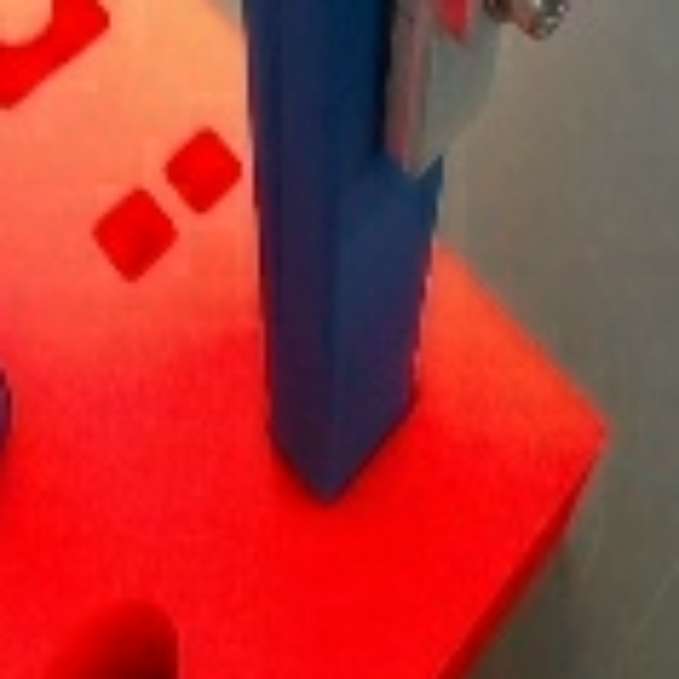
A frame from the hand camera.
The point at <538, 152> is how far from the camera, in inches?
about 13.0 in
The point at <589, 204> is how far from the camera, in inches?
about 12.6 in
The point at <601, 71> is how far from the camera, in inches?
about 13.6 in
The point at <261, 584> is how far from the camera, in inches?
about 8.4 in
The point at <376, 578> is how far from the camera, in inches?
about 8.5 in
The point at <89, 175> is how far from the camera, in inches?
about 10.1 in
